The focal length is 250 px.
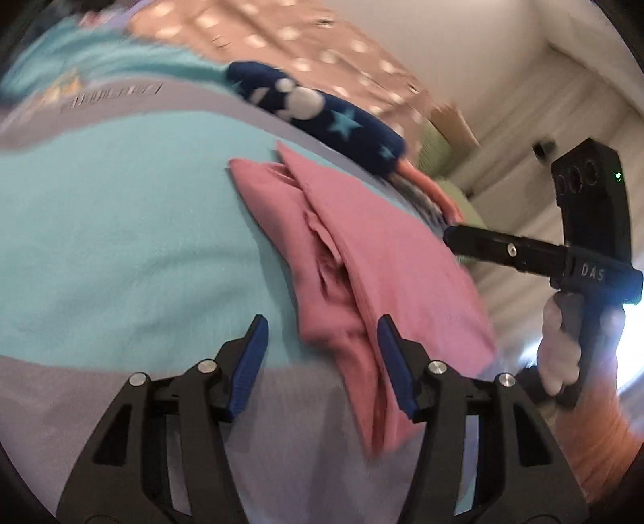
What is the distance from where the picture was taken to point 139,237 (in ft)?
0.353

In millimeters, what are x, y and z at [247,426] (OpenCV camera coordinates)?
(-32, 72, 83)

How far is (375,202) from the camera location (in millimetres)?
309

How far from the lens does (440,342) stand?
202 millimetres

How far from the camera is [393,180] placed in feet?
1.836

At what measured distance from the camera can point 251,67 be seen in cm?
31.7

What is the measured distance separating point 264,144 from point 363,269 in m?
0.165

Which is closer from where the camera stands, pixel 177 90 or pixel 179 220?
pixel 179 220

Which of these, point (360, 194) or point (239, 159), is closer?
point (239, 159)

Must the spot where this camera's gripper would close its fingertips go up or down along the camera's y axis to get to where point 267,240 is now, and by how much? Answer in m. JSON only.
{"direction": "up", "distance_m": 0.045}

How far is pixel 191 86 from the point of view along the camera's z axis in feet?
0.836

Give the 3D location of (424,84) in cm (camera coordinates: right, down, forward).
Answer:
(61.4, -102.6, 113.5)

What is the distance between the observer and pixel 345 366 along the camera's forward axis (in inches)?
5.12

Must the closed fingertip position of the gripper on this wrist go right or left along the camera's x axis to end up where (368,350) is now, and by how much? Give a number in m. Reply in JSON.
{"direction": "right", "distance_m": 0.027}

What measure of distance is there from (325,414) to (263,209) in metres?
0.129

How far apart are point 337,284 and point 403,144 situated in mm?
380

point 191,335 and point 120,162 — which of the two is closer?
point 191,335

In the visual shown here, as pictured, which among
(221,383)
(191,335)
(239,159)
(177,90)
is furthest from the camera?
(177,90)

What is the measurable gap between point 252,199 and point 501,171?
1.668 m

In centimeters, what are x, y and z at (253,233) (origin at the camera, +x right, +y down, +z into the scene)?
(-4.4, -1.4, 15.3)

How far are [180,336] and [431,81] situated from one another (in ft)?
5.481

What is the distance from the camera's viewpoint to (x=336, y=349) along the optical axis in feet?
0.431

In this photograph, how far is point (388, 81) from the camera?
973 mm

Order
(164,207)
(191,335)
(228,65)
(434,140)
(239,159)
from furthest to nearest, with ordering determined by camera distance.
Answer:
(434,140) > (228,65) > (239,159) > (164,207) > (191,335)

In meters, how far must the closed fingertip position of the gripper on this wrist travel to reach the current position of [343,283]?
0.032

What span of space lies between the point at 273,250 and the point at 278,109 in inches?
12.76

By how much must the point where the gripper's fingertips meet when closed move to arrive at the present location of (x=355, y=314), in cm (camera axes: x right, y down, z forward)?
(2.0, 0.0, 1.3)
